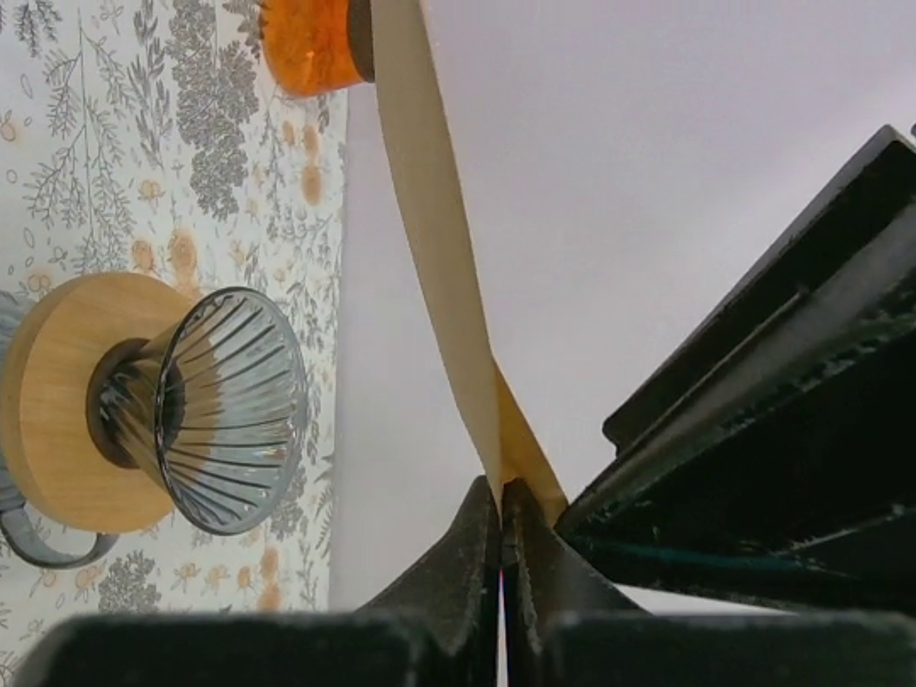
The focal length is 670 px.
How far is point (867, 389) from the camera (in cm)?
7.9
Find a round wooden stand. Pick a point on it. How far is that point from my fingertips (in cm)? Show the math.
Where the fingertips would meet: pixel (498, 488), depth ≈ 14.9 cm
Round wooden stand: pixel (94, 312), depth ≈ 28.1 cm
Forward = object depth - fingertip depth = 28.1 - 14.9 = 13.2 cm
Right of the fingertips ≈ -17.4 cm
Down from the fingertips ≈ -5.9 cm
Total distance = √(forward² + right² + down²) = √(13.2² + (-17.4)² + (-5.9)²) = 22.6 cm
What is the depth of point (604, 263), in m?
0.664
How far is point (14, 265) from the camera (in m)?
0.355
